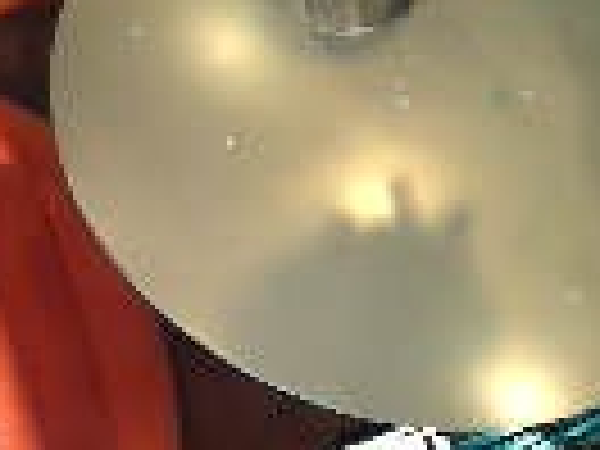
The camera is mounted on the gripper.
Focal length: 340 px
Looking at this photo, what's the depth of the spot at (102, 406)? -> about 646 mm
Quick check: how far is the spot at (393, 115) from the spot at (275, 120)? -> about 100 mm
How far into the scene is the spot at (461, 425), counting from the camera? -> about 250 mm
The spot at (25, 347) and the spot at (275, 120): which of them is farther from the lens? -> the spot at (25, 347)
What's the distance from my viewpoint to the spot at (393, 115)? -> about 292 mm
Estimate how far from the lens the spot at (438, 284) is. -> about 270 mm
How far back from the lens is the spot at (434, 293)? -> about 270 mm
